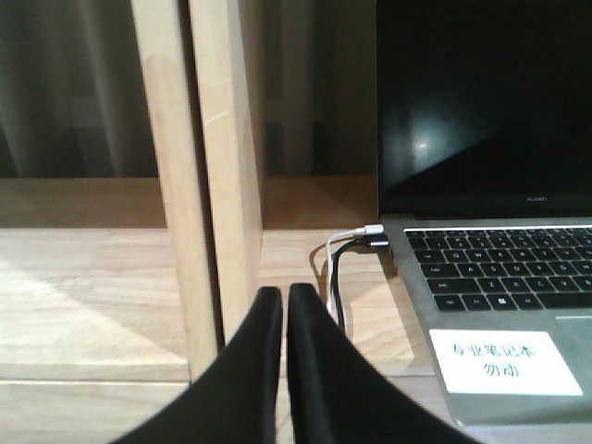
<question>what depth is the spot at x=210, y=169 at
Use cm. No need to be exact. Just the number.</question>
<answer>25</answer>
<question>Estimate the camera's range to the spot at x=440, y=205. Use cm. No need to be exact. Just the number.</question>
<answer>45</answer>
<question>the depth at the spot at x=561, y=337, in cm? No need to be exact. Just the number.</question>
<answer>31</answer>
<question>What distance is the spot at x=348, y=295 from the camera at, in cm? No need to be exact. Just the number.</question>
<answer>37</answer>
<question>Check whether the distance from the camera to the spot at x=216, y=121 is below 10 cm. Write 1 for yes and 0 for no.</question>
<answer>0</answer>
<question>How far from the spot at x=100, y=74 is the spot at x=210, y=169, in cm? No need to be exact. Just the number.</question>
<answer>45</answer>
